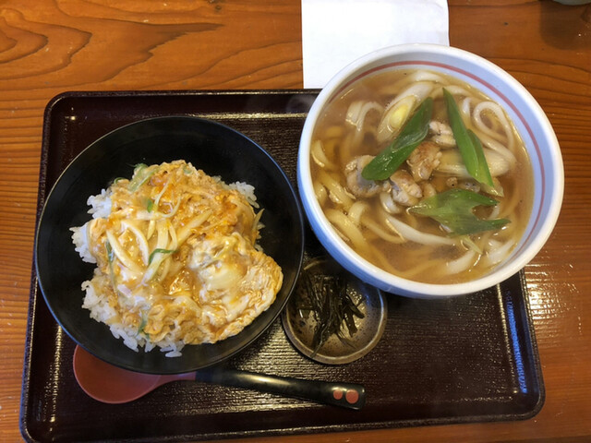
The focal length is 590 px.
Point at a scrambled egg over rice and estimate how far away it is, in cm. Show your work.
Pixel: (175, 258)
Opposite edges: (76, 227), (277, 292)
Apparent size = √((277 - 76)² + (292 - 227)²) = 211 px
True size ≈ 13.6 cm
Distance = focal length · true size / apparent size = 590 · 13.6 / 211 = 38.0 cm
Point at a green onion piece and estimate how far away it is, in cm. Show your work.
Pixel: (458, 211)
Opposite edges: (409, 208), (509, 221)
Apparent size = √((509 - 409)² + (221 - 208)²) = 101 px
True size ≈ 5.9 cm
Distance = focal length · true size / apparent size = 590 · 5.9 / 101 = 34.5 cm
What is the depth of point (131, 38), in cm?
46.6
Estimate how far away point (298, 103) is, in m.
0.44
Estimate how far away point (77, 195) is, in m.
0.40
